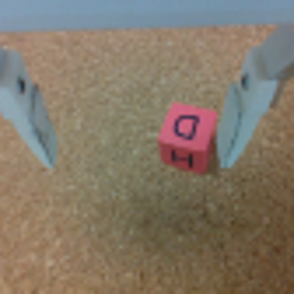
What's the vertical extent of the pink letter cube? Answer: 3.4 cm
